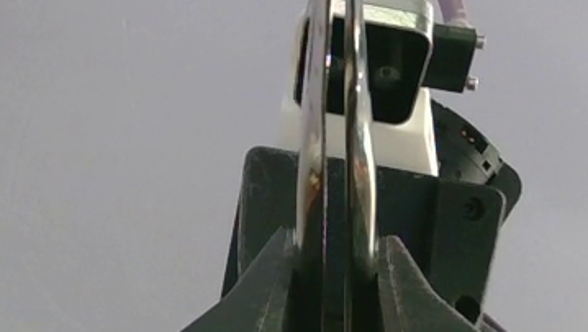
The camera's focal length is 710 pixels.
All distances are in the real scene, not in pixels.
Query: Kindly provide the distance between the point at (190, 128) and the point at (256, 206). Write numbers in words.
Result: Forty-nine centimetres.
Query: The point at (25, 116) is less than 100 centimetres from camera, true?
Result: Yes.
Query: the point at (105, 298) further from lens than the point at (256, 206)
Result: Yes.
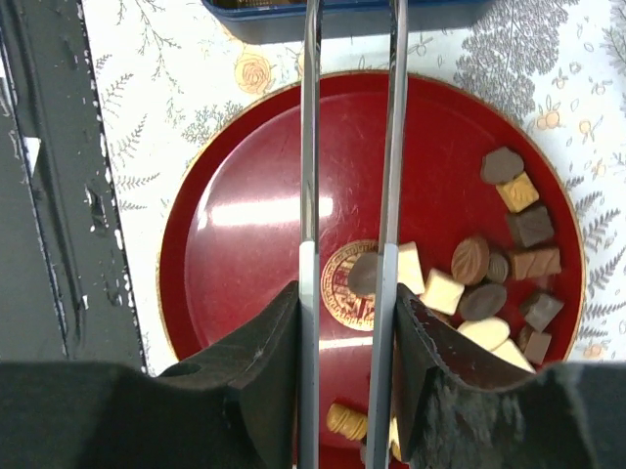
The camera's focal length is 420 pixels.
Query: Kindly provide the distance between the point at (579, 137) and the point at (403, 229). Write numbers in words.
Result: Fourteen centimetres.
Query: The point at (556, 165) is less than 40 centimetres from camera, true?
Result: Yes.
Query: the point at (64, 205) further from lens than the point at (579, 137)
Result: Yes.
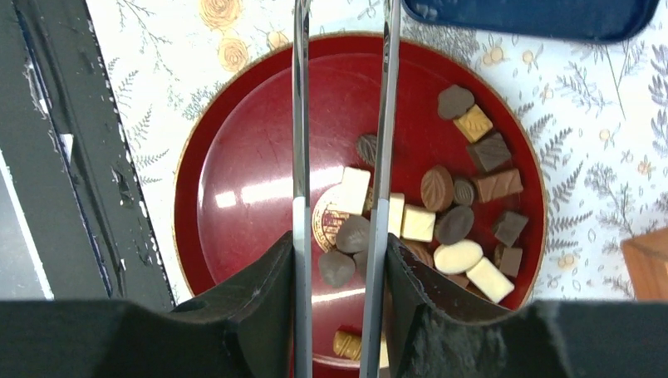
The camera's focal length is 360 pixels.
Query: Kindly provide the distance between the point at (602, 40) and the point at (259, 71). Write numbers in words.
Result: Twenty-seven centimetres.
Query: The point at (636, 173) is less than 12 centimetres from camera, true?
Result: No.
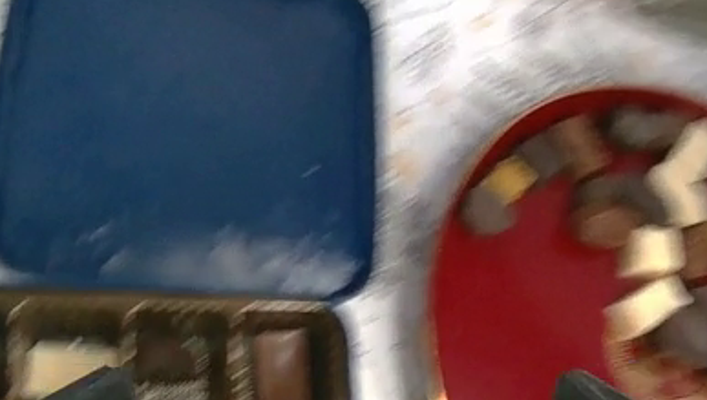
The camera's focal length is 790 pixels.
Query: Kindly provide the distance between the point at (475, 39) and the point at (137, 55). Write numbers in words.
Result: Nineteen centimetres.
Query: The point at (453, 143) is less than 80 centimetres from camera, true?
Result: Yes.
